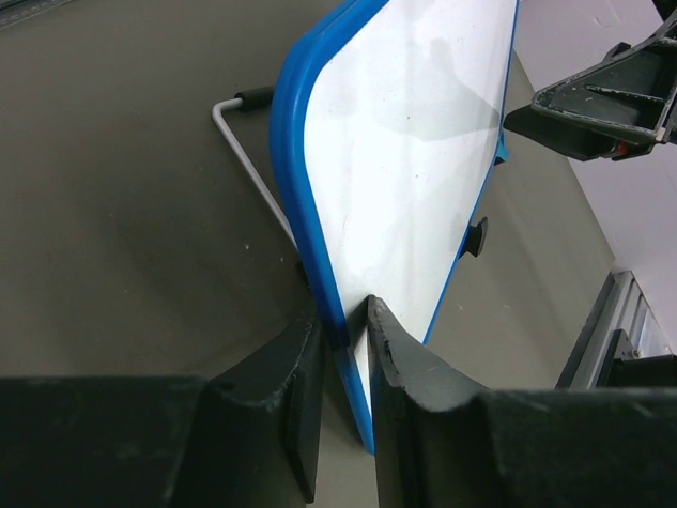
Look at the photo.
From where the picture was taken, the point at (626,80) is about 28 cm away.
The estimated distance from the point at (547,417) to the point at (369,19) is 10 cm.
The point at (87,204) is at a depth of 17 cm.
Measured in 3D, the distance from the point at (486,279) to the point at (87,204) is 31 cm.
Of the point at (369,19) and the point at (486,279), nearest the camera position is the point at (369,19).
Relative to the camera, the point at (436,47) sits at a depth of 17 cm.
